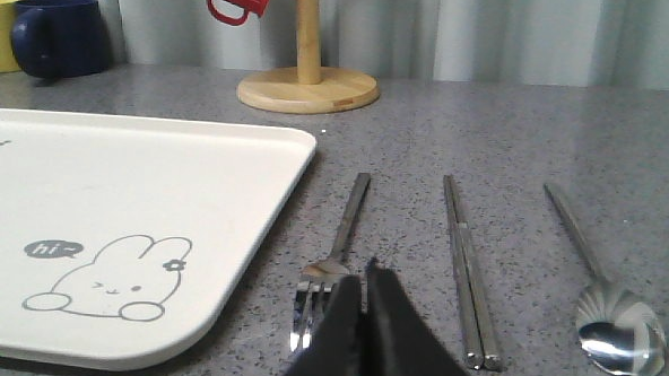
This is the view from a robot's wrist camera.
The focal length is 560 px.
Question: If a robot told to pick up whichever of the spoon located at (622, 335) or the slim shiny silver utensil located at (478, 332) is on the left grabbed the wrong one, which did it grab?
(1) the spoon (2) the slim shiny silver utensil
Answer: 1

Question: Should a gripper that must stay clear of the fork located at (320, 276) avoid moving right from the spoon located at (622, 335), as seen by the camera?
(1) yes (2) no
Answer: 2

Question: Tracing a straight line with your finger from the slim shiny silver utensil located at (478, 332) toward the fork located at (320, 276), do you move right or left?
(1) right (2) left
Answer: 2

